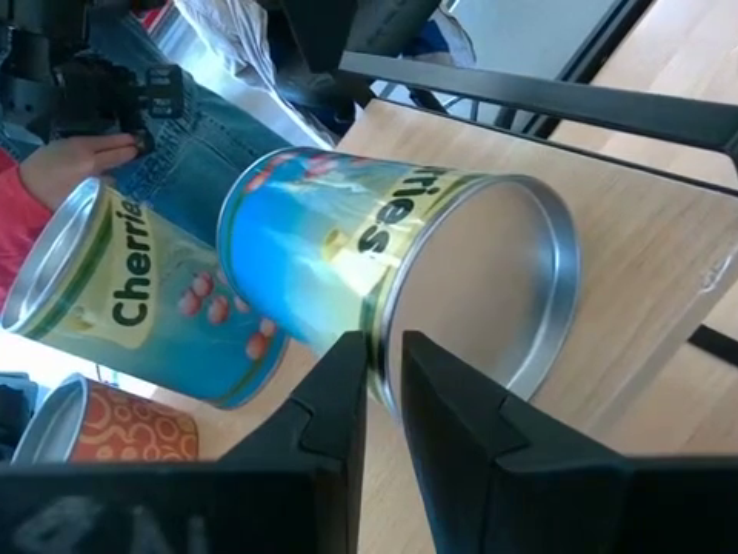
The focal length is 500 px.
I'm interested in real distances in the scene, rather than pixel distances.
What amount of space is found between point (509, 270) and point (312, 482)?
0.354ft

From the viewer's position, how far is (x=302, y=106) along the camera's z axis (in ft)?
3.319

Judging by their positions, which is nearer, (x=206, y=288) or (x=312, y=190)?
(x=312, y=190)

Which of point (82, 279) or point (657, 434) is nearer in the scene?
point (82, 279)

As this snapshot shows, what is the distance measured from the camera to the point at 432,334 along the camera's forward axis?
12.0cm

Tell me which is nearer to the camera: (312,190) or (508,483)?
(508,483)

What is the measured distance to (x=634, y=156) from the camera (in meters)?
0.333

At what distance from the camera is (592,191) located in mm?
159

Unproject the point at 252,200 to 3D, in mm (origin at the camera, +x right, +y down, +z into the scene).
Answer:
(-37, -24, 156)

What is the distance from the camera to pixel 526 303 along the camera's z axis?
138 mm

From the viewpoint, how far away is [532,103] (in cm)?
13.9

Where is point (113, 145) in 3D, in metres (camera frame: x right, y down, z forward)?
(-0.235, -0.121, 0.440)

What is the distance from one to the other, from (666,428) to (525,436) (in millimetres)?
230

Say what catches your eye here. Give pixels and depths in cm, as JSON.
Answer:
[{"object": "tilted blue can", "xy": [369, 263], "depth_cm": 11.2}]

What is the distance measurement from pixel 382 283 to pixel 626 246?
0.260 ft

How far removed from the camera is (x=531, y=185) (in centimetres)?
12.1

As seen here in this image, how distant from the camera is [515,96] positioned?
145 mm

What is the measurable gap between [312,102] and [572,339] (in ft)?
3.015
